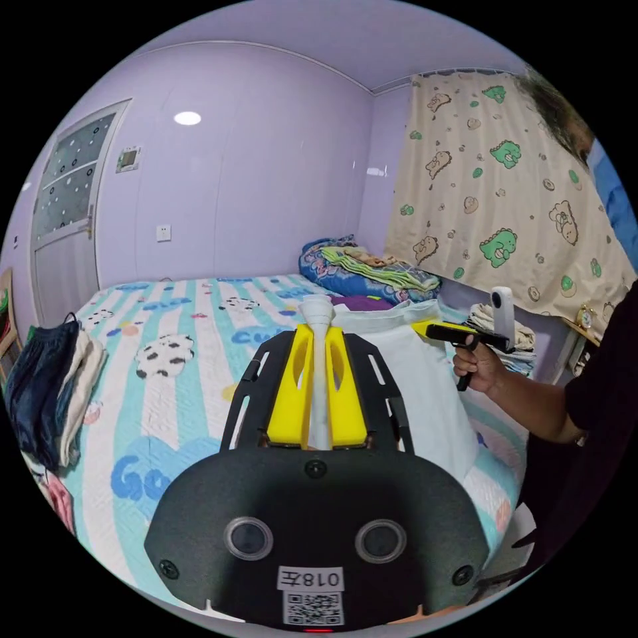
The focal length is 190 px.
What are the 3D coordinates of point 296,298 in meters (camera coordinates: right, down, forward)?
(-0.137, -0.143, 0.961)

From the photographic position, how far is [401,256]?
1.279 m

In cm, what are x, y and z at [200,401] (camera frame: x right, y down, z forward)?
(-24.5, 15.1, 30.9)

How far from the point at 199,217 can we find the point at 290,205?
655mm

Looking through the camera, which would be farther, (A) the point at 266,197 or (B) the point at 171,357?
(A) the point at 266,197

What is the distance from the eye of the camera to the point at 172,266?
37.62 inches

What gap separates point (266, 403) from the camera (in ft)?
0.235

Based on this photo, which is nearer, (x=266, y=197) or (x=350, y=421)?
(x=350, y=421)

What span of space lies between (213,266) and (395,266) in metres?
1.219

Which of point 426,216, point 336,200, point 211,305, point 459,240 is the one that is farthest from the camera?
point 336,200

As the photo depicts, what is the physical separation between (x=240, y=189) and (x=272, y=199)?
0.242 metres

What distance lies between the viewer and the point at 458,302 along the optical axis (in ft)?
3.434

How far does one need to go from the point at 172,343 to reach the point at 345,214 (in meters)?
1.634

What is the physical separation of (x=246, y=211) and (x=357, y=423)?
140.7 cm

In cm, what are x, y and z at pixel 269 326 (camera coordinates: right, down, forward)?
(-18.2, 0.2, 62.7)

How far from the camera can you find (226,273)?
46.77 inches

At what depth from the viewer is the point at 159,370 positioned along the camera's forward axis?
338mm

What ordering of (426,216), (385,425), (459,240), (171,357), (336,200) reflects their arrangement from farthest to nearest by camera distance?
(336,200)
(426,216)
(459,240)
(171,357)
(385,425)

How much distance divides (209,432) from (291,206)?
1456 millimetres

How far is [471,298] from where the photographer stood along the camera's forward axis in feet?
3.077

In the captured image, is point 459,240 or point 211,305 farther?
point 459,240

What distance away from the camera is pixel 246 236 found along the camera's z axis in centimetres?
115.5

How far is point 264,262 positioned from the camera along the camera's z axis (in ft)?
4.304
